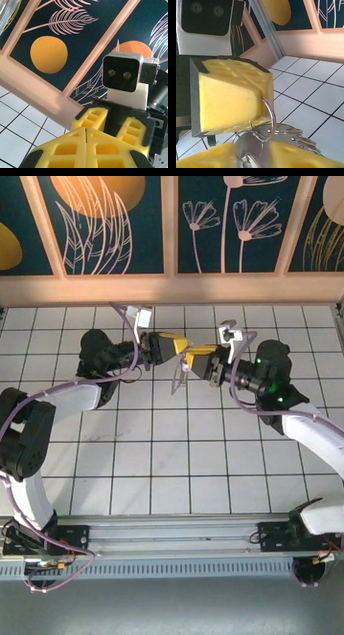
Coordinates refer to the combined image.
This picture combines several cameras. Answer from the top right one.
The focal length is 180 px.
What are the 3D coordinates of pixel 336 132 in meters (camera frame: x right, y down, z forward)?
(0.170, 0.109, 0.405)

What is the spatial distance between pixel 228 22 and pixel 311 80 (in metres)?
0.48

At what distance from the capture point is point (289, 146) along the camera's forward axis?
8.4cm

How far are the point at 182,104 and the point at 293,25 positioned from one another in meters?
0.65

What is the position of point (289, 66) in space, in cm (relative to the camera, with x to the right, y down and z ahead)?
(12.0, -7.3, 74.1)

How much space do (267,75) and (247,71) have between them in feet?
0.05

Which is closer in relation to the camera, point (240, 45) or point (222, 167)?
point (222, 167)

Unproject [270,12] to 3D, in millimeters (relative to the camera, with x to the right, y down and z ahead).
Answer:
(43, -306, 767)

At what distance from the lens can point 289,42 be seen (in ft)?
2.60

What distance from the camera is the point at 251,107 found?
89mm

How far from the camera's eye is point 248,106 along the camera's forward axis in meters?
0.09

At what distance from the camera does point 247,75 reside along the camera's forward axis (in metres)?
0.11

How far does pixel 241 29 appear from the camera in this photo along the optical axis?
30.27 inches

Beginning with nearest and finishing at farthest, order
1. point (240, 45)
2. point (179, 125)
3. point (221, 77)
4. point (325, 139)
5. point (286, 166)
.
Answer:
1. point (286, 166)
2. point (221, 77)
3. point (179, 125)
4. point (325, 139)
5. point (240, 45)

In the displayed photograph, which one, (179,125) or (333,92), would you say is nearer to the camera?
(179,125)

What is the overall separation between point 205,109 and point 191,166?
1.31 inches

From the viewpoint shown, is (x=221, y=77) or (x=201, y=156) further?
(x=221, y=77)

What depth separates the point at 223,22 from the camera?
0.511ft

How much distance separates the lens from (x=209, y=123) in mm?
96

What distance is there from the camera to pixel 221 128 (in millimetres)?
95

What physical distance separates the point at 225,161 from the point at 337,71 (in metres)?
0.57

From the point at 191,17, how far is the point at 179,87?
5.7cm

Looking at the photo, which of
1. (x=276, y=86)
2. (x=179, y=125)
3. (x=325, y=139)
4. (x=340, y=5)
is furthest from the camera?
(x=276, y=86)
